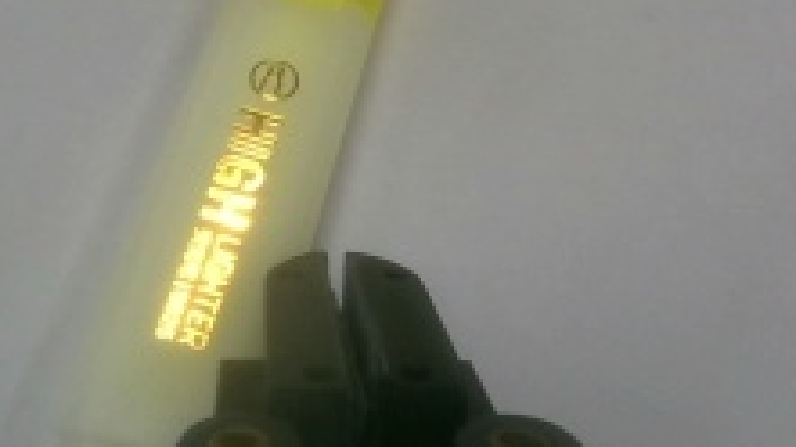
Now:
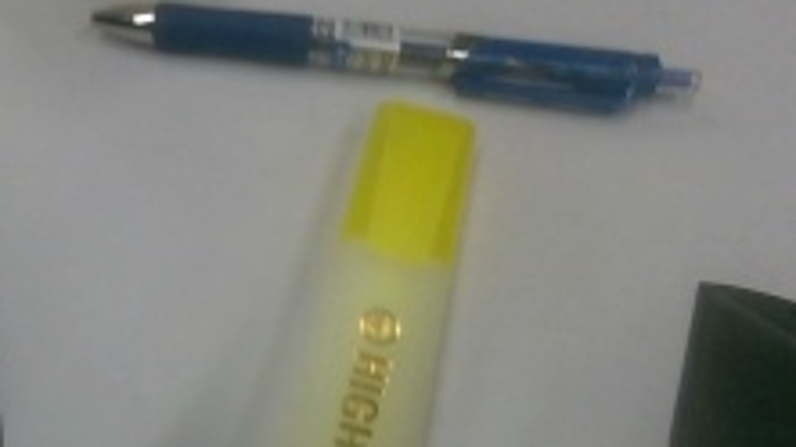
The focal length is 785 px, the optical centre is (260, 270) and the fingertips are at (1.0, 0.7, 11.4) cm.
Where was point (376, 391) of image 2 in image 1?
[261, 154]
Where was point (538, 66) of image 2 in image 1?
out of view
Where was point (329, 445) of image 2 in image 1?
[195, 215]
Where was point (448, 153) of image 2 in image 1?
out of view
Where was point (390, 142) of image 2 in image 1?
out of view
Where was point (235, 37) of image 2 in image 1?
out of view
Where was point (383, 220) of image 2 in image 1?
out of view
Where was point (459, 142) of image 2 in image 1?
out of view
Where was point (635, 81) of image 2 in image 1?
out of view
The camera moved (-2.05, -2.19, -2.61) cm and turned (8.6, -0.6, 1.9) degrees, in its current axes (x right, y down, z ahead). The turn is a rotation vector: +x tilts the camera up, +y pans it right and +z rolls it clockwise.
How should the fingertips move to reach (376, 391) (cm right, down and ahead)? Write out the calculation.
In image 1: (261, 154)
Lens distortion: small
Corrected for the turn = (261, 154) rotated by (-8.6, 0.6, -1.9) degrees = (267, 273)
Disparity in y = 273 − 391 = -118 px
Pixels from centre = 273 − 270 = 3 px
Depth = (focal length × move down − pixels from centre × move ahead) ÷ disparity = (785 × (-2.19) − 3 × (-2.61)) ÷ (-118) = (-1719.15 − (-7.83)) ÷ (-118) = -1711.32 ÷ (-118) = 14.5 cm
Right of the camera = (x − centre x) × depth ÷ focal length = (376 − 260) × 14.5 ÷ 785 = 2.1 cm
Down from the camera = (y − centre y) × depth ÷ focal length = (391 − 270) × 14.5 ÷ 785 = 2.2 cm
From the fingertips = (right, down, depth) − fingertips = (2.1, 2.2, 14.5) − (1.0, 0.7, 11.4) = (1.1, 1.5, 3.1) cm
Is that point where the fingertips would close? no
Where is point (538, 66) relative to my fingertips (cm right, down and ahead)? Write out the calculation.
In image 1: out of view, so can't triangulate
Estimated depth ≈ 19.1 cm
Right of the camera = (x − centre x) × depth ÷ focal length = (538 − 260) × 19.1 ÷ 785 = 6.8 cm
Down from the camera = (y − centre y) × depth ÷ focal length = (66 − 270) × 19.1 ÷ 785 = -5.0 cm
From the fingertips = (right, down, depth) − fingertips = (6.8, -5.0, 19.1) − (1.0, 0.7, 11.4) = (5.8, -5.7, 7.7) cm
Is that point where the fingertips would close? no
